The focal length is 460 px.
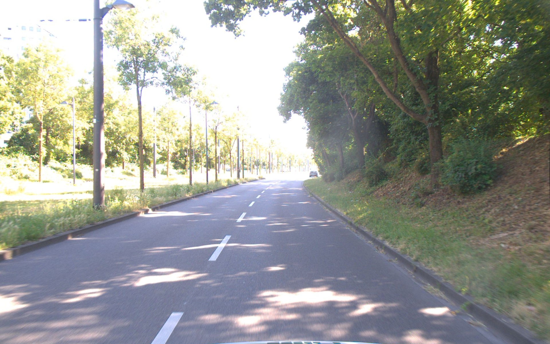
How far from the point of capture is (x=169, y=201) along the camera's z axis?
65.4ft

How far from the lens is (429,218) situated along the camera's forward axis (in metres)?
10.5

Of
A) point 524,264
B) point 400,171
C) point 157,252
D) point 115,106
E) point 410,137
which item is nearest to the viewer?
point 524,264

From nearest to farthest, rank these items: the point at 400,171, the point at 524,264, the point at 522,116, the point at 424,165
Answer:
1. the point at 524,264
2. the point at 424,165
3. the point at 522,116
4. the point at 400,171

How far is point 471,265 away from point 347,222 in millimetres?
7713

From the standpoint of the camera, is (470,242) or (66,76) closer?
(470,242)

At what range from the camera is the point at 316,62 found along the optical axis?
14.8m

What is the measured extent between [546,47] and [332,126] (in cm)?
1324

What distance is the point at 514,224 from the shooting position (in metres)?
8.01

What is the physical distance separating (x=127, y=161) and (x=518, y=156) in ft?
216

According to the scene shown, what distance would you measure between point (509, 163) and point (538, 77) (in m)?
3.78

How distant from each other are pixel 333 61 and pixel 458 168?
5.36 meters

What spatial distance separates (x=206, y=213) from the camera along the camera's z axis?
644 inches

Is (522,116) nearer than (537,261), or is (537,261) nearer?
(537,261)

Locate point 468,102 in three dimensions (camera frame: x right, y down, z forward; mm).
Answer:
(8092, -2712, 19768)

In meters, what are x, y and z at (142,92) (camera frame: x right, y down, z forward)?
(-5.77, -3.08, 19.46)

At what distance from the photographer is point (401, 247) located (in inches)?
337

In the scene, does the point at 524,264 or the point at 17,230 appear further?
the point at 17,230

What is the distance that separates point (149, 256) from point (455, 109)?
1566 cm

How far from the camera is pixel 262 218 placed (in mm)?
15145

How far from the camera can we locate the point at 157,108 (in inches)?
2303

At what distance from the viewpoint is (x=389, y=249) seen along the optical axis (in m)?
8.87

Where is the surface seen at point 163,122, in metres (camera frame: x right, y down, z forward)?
(-15.33, -5.82, 61.05)
